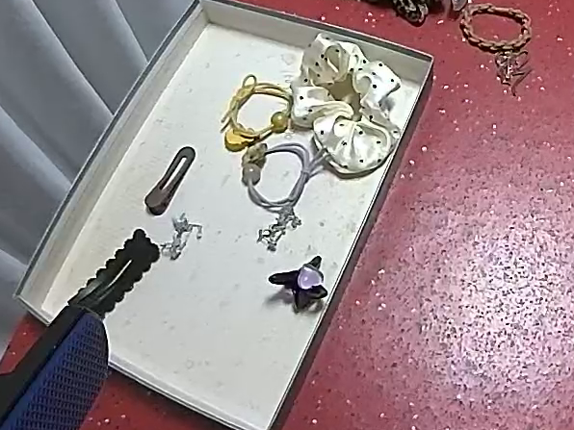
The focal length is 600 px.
**Question:** Would the tray at 201,331 fit inside a box that only just holds the dotted cream scrunchie?
**Answer:** no

**Question:** If someone assumed the dotted cream scrunchie was exactly as large as the tray at 201,331, would they underestimate or overestimate the size of the dotted cream scrunchie?
**Answer:** overestimate

**Question:** Suppose the photo is turned upside down. Does the dotted cream scrunchie end up nearer the bottom than the dark clip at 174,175?
**Answer:** yes

**Question:** If the dark clip got shoved away from the dotted cream scrunchie, would it move to the right from the camera's view?
**Answer:** no

**Question:** To narrow the gap between the dark clip and the dotted cream scrunchie by nudging only the dotted cream scrunchie, which side of the dotted cream scrunchie do you touch, right or left, in the camera's view?
**Answer:** right

**Question:** If a level laser beam moves upward across the image from its bottom, which of the dotted cream scrunchie or the dark clip does it cross first?
**Answer:** the dark clip

